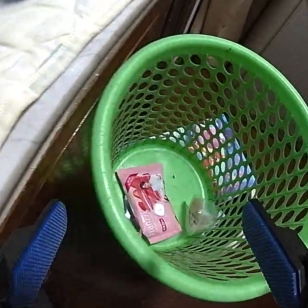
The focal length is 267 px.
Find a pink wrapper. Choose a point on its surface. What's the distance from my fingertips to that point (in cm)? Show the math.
Where the fingertips would meet: at (151, 201), depth ≈ 13.1 cm
Pink wrapper: at (151, 199), depth ≈ 42.8 cm
Ahead = object depth − fingertip depth = 42.8 − 13.1 = 29.7 cm
Right of the fingertips ≈ -0.1 cm
Down from the fingertips ≈ 7.5 cm
Distance = √(ahead² + right² + down²) = √(29.7² + (-0.1)² + 7.5²) = 30.6 cm
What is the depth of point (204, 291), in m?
0.17
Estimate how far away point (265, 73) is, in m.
0.30
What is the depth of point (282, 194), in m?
0.31
